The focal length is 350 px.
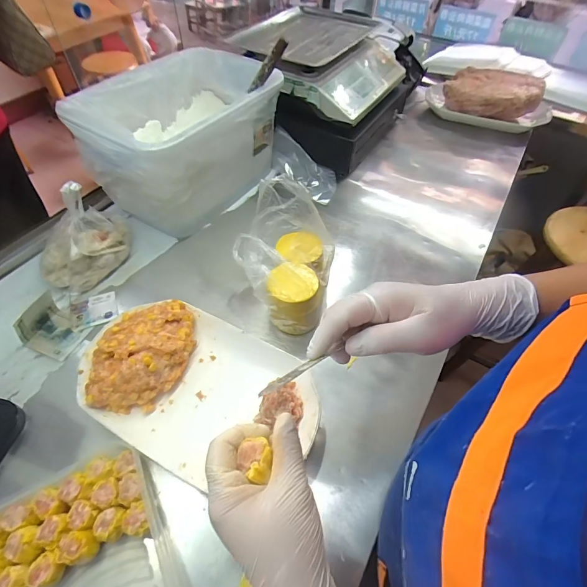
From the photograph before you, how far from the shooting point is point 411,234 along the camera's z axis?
70.8cm

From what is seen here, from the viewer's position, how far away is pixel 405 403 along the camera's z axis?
47.5cm

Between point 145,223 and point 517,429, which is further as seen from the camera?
point 145,223

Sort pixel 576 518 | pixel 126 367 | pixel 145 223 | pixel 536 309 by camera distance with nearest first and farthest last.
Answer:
pixel 576 518 < pixel 536 309 < pixel 126 367 < pixel 145 223

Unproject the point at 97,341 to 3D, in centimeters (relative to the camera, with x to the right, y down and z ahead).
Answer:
(-26.7, 6.6, 47.7)

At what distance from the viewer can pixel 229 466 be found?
237 mm

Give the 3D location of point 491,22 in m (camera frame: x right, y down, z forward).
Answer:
(0.755, -1.032, 1.336)

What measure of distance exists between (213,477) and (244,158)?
0.60 m

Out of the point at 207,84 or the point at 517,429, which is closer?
the point at 517,429

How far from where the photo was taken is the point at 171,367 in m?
0.47

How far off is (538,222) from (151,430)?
5.677 feet

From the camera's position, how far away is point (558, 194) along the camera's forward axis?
1.45m

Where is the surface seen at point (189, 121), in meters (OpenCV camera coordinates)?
(-0.221, -0.367, 0.748)

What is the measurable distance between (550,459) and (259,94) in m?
0.67

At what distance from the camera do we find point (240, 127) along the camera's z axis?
0.61 metres

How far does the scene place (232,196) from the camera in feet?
2.40

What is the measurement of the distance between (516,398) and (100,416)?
447mm

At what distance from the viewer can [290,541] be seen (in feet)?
0.68

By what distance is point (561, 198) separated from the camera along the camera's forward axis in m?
1.49

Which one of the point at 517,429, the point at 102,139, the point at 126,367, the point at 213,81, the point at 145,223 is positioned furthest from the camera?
the point at 213,81

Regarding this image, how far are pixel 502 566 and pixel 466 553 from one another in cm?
2.5

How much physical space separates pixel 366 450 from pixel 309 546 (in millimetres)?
263

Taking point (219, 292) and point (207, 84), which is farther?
point (207, 84)
